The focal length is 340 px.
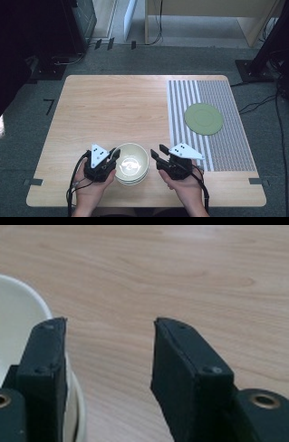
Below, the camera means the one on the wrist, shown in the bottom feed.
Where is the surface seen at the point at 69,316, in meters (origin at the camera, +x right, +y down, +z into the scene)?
(-0.069, -0.015, 0.309)

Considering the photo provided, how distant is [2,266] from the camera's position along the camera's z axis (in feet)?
1.288

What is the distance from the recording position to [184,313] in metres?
0.294

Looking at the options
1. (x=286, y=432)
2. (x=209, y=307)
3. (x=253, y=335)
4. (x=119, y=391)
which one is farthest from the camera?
(x=209, y=307)

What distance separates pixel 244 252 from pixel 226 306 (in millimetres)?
79

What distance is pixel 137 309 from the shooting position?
1.002 ft

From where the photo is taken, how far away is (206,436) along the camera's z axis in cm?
8.2

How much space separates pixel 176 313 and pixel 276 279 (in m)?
0.090

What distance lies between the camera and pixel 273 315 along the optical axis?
280 millimetres

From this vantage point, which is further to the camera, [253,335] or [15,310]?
[253,335]

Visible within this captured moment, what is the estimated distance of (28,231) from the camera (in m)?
0.447

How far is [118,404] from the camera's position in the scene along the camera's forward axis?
237 mm

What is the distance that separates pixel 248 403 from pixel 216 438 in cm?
1.3

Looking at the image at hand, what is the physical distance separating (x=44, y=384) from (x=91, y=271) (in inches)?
11.77

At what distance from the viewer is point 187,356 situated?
0.277 feet

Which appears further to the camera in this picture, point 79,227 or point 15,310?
point 79,227

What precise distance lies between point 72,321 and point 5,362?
0.411ft

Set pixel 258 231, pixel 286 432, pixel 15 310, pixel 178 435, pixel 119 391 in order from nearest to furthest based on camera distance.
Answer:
pixel 286 432 → pixel 178 435 → pixel 15 310 → pixel 119 391 → pixel 258 231

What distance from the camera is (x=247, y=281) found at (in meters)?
0.313

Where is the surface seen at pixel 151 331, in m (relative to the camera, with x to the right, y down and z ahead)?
(0.005, -0.002, 0.284)

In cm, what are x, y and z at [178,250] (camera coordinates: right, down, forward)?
(3.3, -8.5, 36.2)

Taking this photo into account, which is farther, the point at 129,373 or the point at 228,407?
the point at 129,373
